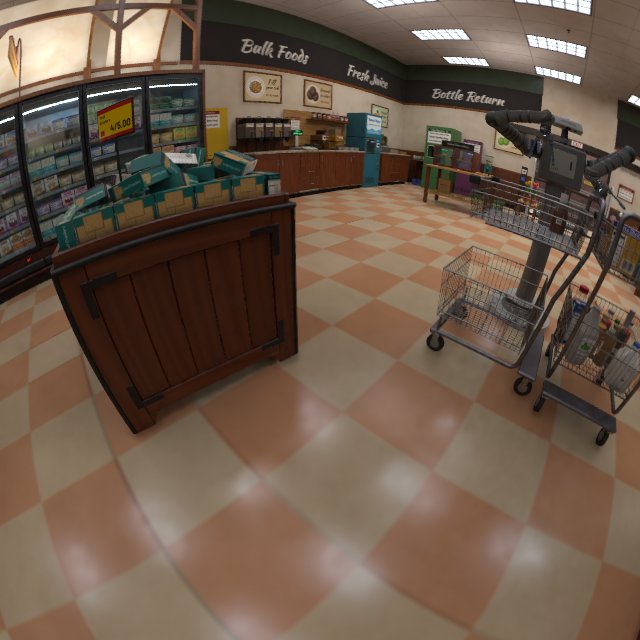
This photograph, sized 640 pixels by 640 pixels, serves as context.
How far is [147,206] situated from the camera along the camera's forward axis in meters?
0.77

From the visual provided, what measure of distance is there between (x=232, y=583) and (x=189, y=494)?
365mm

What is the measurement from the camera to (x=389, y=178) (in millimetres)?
6986

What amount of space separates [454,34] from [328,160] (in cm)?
413.0

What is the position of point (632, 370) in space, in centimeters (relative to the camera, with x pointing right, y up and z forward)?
(148.7, -24.0, 80.4)

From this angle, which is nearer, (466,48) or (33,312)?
(33,312)

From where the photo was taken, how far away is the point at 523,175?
544.5cm

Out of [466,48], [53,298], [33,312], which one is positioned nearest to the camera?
[33,312]

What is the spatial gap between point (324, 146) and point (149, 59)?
13.163 feet

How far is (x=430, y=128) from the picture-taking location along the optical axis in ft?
20.78

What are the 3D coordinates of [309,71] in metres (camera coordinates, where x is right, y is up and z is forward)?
(-0.214, 5.072, 4.469)

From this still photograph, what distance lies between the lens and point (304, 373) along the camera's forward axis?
141.4 centimetres

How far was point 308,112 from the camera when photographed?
495.3 cm

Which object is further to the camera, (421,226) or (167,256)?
(421,226)

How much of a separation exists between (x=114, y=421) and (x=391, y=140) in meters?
9.10

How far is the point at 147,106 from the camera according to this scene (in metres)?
2.36

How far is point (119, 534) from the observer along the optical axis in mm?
664

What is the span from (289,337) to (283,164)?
4.16 m

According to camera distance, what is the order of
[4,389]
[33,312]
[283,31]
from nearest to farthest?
[4,389], [33,312], [283,31]

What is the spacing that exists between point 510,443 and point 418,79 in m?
9.56

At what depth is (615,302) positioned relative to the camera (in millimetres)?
2224

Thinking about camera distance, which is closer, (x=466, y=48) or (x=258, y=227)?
(x=258, y=227)

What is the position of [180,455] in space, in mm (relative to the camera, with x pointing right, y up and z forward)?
(-555, -539, 990)
